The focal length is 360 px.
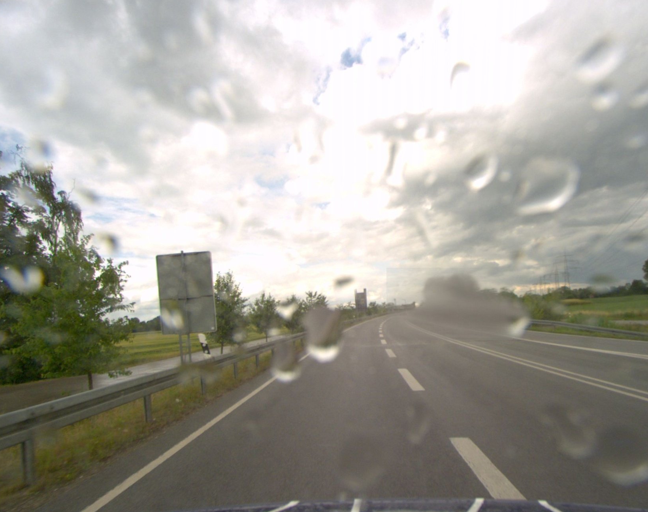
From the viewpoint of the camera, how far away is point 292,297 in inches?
1689

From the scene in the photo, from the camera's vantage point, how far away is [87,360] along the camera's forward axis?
11585 millimetres

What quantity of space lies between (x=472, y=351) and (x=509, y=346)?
259cm

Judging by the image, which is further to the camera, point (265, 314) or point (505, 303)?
point (505, 303)

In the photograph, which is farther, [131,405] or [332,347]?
[332,347]

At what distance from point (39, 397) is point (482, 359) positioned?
22.0 m

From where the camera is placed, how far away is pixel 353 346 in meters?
18.2

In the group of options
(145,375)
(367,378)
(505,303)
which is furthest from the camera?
(505,303)

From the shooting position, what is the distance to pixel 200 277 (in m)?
10.7

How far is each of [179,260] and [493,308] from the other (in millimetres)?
46428

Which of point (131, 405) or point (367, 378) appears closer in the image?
point (131, 405)

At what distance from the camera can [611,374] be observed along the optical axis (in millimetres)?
8296

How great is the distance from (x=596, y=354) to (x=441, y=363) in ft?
20.3

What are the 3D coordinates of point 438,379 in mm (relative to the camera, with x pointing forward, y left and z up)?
(8517, -2931, -3107)

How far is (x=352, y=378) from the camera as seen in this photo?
9.06 m

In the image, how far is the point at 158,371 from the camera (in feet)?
79.2

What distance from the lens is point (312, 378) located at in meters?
9.38

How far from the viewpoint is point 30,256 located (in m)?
32.3

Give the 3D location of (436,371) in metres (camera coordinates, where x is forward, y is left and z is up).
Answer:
(9.84, -3.30, -3.33)

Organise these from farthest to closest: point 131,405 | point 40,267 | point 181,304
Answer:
point 40,267 → point 181,304 → point 131,405

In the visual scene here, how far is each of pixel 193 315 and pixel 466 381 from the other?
25.1ft

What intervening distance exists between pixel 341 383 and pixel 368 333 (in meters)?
21.4

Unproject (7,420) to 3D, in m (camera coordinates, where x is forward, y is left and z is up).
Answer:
(13.07, 11.11, -5.85)
